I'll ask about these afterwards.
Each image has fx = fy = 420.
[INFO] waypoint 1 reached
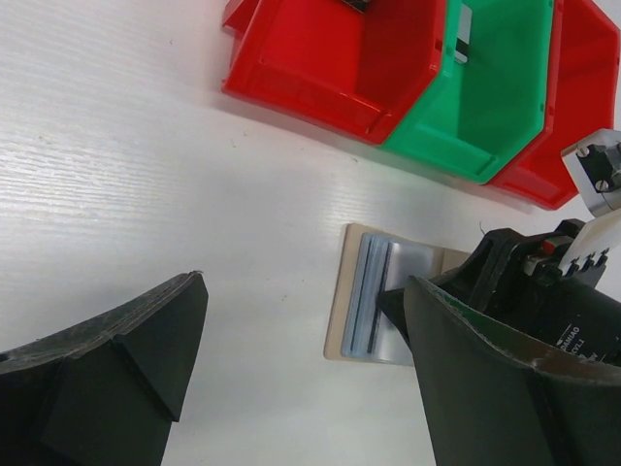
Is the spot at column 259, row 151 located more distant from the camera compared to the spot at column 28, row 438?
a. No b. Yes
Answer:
b
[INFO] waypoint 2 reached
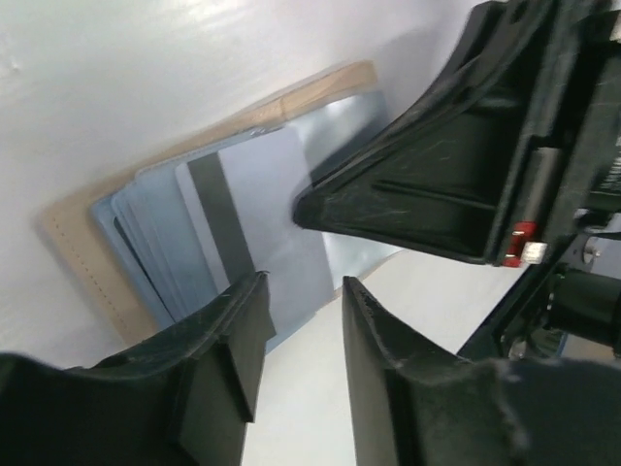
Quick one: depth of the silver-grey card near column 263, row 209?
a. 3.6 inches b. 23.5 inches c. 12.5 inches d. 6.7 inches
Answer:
d
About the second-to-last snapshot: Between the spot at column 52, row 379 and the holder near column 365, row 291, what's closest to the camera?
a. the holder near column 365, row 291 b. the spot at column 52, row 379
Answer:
b
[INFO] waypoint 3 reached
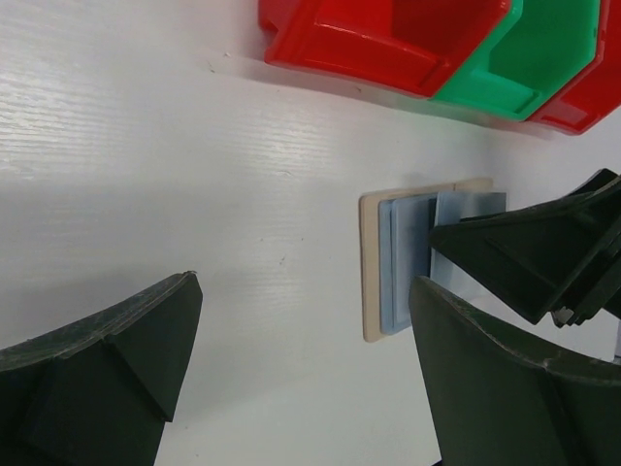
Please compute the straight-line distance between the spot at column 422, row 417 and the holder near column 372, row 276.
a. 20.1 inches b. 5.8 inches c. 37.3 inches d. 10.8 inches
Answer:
b
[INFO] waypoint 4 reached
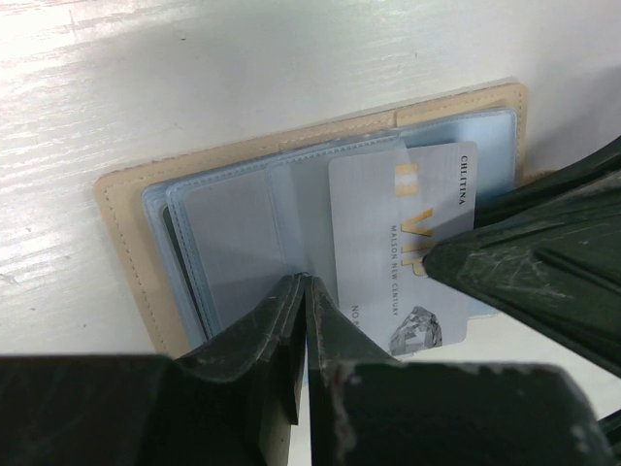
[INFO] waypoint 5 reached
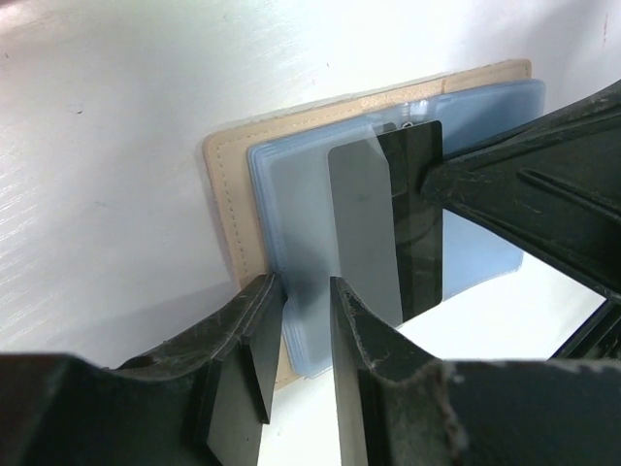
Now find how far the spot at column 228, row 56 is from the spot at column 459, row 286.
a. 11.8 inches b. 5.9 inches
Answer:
b
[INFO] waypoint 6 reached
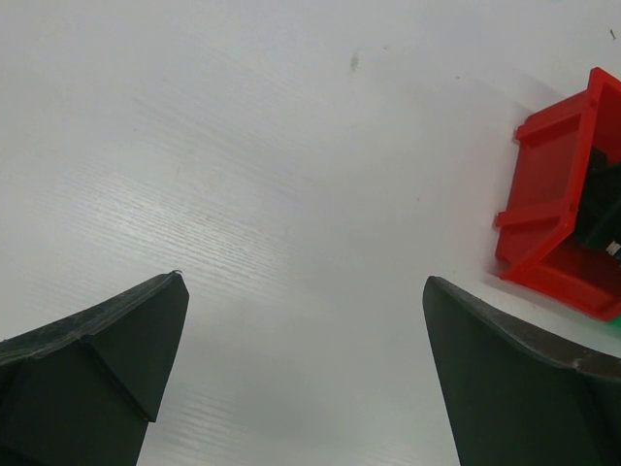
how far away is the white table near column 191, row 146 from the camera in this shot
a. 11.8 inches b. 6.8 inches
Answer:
a
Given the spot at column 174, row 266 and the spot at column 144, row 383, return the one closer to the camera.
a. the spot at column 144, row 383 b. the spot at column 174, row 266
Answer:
a
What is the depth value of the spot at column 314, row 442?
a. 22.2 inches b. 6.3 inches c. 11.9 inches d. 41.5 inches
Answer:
c
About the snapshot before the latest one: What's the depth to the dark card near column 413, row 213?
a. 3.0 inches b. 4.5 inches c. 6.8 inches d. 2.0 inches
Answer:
c
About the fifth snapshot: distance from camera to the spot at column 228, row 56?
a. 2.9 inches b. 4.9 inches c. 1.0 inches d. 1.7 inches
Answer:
b
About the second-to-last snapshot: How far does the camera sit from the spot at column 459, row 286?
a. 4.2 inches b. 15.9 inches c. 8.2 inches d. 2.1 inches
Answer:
c
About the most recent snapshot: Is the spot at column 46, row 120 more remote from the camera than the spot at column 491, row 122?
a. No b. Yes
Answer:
a
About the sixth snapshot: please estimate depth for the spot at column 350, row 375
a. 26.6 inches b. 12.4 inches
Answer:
b
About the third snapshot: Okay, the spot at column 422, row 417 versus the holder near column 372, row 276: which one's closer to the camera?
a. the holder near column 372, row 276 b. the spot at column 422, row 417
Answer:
a
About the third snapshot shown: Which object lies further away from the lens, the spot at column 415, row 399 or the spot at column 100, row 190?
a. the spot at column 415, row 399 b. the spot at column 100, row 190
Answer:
a
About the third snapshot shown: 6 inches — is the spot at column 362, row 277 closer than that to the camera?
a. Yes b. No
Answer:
b
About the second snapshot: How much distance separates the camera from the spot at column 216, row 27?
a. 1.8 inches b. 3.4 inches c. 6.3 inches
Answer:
c
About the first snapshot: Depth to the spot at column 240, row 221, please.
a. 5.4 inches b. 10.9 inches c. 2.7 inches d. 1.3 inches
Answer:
b
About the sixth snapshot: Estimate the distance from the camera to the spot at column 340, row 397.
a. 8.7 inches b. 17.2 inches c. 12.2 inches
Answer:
c
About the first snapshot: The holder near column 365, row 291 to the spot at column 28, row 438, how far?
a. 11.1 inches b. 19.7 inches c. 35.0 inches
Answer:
a
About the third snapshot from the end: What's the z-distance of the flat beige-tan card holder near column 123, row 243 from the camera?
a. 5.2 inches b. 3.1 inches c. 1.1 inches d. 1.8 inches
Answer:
a
